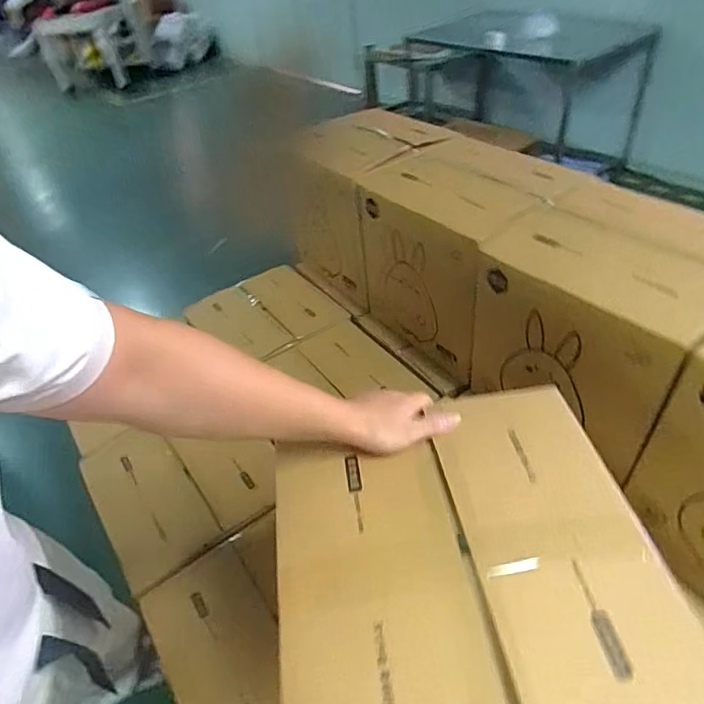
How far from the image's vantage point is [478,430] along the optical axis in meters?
0.564

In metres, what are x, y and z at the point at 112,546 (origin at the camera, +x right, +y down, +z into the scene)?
(-0.444, 0.360, 0.946)

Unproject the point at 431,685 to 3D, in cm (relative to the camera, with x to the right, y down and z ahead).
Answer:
(6.1, 25.4, 38.9)

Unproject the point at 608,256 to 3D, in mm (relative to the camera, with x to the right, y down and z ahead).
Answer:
(409, -153, 816)

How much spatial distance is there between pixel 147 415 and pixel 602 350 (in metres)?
0.660

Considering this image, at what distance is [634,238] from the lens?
83.5 cm

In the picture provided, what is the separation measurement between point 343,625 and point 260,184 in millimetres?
1241

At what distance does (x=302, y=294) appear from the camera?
1412mm

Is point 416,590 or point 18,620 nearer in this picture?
point 18,620

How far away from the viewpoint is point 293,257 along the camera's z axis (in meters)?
1.487

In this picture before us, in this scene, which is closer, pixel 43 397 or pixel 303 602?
pixel 43 397

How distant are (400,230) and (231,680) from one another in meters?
0.847

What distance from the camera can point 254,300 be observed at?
54.61 inches

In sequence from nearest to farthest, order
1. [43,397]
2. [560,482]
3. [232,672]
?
[43,397] → [560,482] → [232,672]

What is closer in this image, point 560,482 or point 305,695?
point 305,695

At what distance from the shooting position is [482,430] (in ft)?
1.847

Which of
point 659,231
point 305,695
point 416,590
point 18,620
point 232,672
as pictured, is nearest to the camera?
point 18,620

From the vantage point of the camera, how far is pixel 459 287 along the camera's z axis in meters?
1.001

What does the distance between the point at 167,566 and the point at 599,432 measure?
0.781 meters

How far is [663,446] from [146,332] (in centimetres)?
72.7

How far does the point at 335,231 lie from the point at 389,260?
0.688 feet

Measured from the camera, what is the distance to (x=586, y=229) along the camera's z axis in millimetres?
866

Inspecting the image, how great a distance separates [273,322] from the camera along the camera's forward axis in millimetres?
1370
